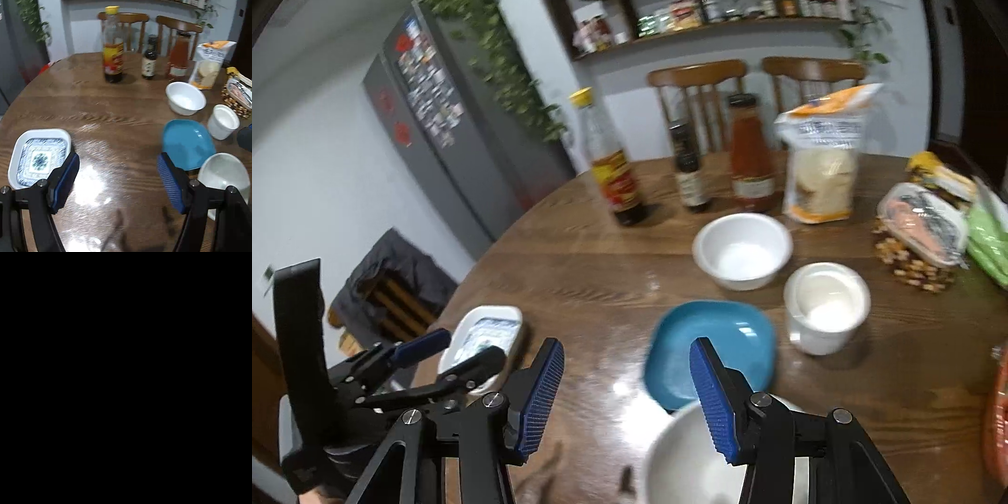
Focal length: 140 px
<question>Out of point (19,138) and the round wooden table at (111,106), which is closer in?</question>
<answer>point (19,138)</answer>
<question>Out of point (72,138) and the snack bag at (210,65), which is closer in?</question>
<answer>point (72,138)</answer>
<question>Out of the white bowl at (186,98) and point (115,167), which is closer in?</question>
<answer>point (115,167)</answer>
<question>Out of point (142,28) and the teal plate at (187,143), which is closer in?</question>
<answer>teal plate at (187,143)</answer>
